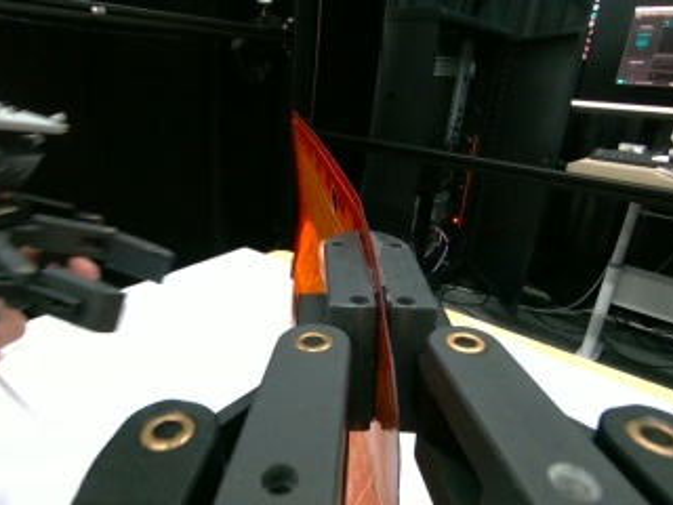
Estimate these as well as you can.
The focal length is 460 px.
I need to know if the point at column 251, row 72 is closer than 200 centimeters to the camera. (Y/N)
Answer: Y.
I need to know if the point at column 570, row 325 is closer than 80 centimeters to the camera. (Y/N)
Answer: N.
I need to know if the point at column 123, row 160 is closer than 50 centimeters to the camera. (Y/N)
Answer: N.
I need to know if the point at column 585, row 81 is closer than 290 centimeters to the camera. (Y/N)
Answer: Y.
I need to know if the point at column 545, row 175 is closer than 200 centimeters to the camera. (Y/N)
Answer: Y.
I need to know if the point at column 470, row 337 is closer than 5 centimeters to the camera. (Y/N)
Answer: N.
